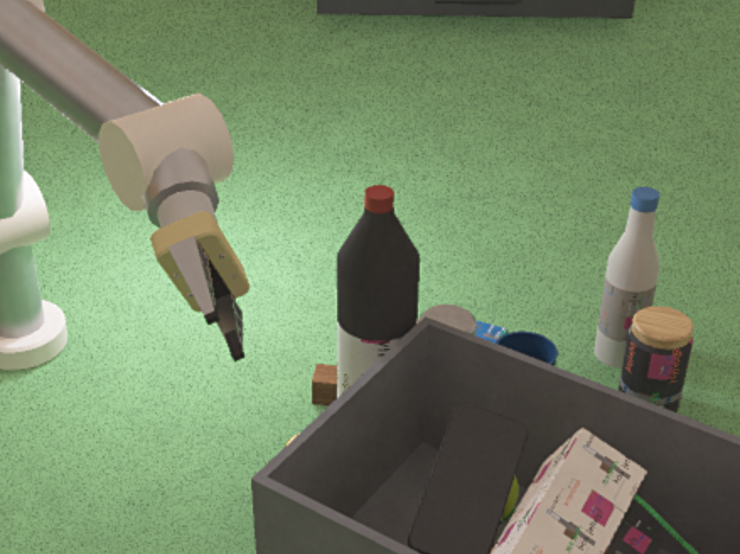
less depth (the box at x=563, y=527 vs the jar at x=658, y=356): the box
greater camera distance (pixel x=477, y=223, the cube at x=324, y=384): pixel x=477, y=223
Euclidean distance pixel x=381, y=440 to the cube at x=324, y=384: 0.16 m
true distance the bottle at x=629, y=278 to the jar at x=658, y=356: 0.11 m
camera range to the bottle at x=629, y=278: 1.36 m
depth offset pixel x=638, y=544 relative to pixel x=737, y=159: -0.79 m
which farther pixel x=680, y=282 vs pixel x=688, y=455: pixel x=680, y=282
